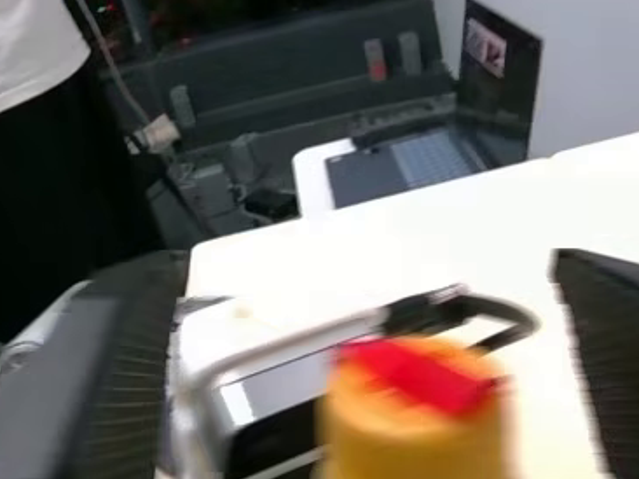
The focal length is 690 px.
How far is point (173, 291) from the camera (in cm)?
10.0
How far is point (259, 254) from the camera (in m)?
0.672
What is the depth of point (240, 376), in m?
0.139
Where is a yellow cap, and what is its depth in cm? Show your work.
Location: (416, 472)
Edge pixels: (326, 446), (505, 439)
Apparent span = sqrt((505 - 326)^2 + (446 - 439)^2) = 179 px
Physical span ≈ 2.7 cm
Depth = focal length * physical span / apparent span = 690 * 2.7 / 179 = 10.4 cm
